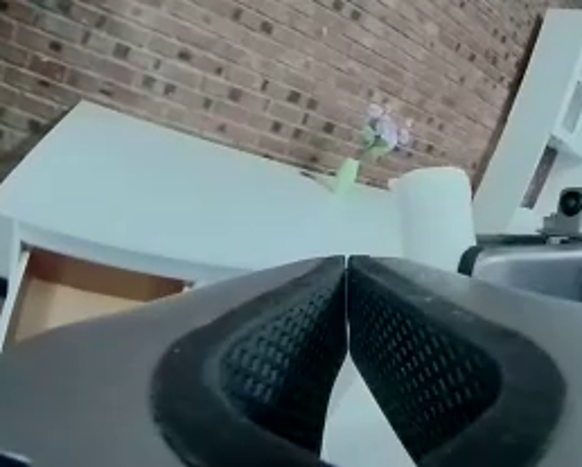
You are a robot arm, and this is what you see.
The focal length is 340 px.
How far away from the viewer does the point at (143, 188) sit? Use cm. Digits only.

71.4

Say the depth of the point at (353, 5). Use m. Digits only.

1.039

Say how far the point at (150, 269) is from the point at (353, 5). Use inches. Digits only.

42.9

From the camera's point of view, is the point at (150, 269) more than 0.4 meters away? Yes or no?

yes

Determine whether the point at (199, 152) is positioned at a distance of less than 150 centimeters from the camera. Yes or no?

yes

